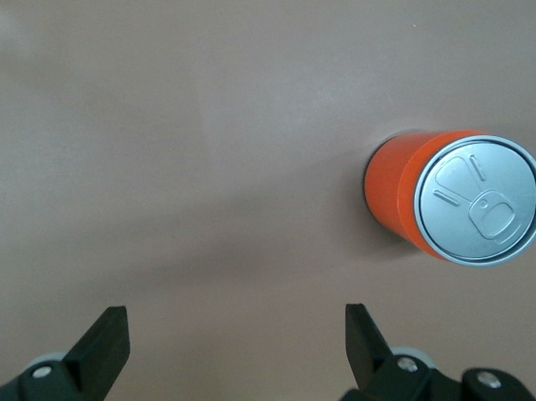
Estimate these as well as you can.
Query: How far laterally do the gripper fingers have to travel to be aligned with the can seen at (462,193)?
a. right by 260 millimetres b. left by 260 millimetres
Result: a. right by 260 millimetres
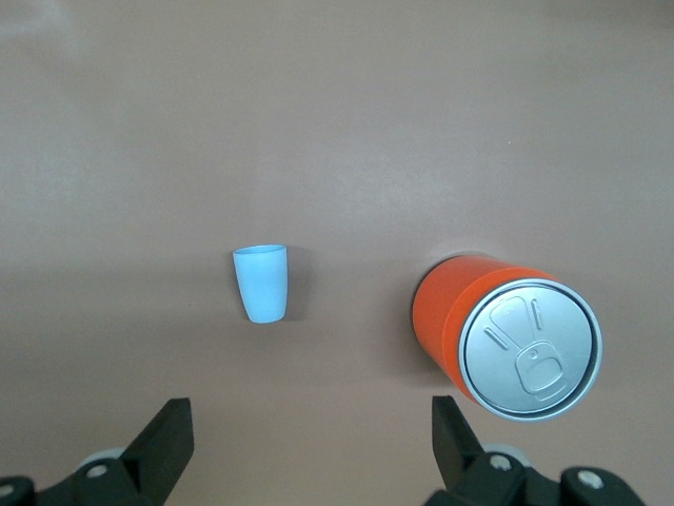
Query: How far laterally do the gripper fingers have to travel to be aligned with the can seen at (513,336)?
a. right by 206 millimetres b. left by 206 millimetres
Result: a. right by 206 millimetres
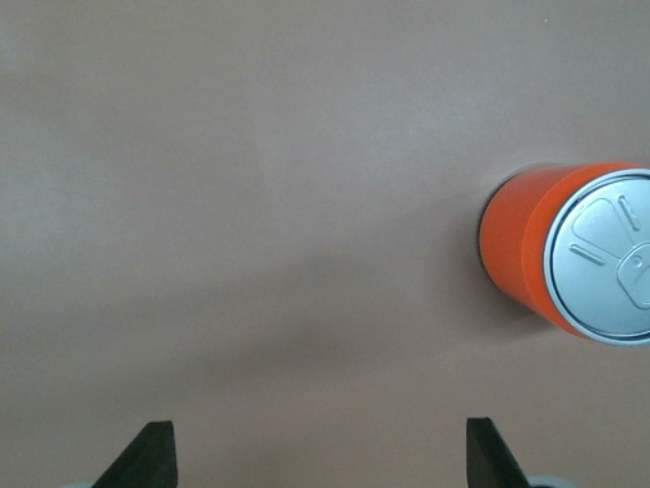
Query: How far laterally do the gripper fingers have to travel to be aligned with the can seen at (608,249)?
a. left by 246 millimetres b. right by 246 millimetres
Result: b. right by 246 millimetres
